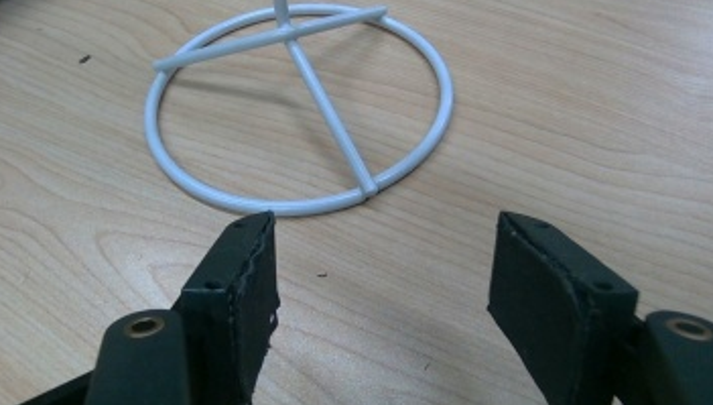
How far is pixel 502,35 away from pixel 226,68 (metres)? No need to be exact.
0.14

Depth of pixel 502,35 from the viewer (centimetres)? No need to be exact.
23

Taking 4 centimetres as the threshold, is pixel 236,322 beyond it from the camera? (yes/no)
Yes.

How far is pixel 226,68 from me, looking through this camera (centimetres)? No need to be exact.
21

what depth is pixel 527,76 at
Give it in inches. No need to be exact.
8

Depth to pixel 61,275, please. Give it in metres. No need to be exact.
0.15

